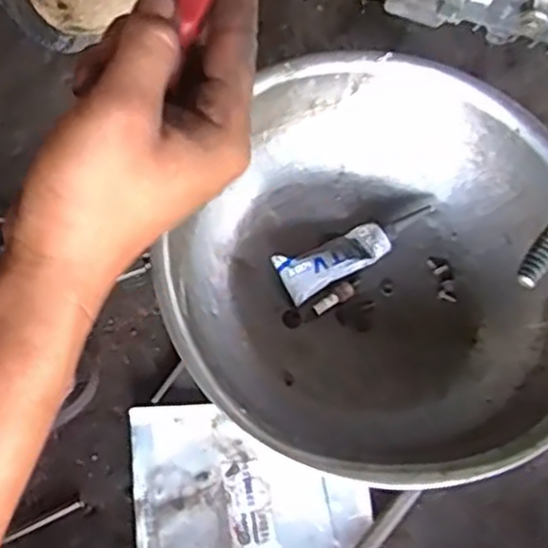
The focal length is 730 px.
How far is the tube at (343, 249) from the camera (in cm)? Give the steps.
Endpoints: (282, 283), (433, 204)
Real size ≈ 15.6 cm
Size in the image = √((433 - 282)² + (283 - 204)²) = 170 px
Distance from the camera = focal length · real size / size in the image = 730 · 15.6 / 170 = 67.0 cm
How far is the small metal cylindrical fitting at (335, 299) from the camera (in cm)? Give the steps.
Endpoints: (312, 309), (359, 281)
Real size ≈ 4.9 cm
Size in the image = √((359 - 312)² + (309 - 281)²) = 55 px
Distance from the camera = focal length · real size / size in the image = 730 · 4.9 / 55 = 65.0 cm
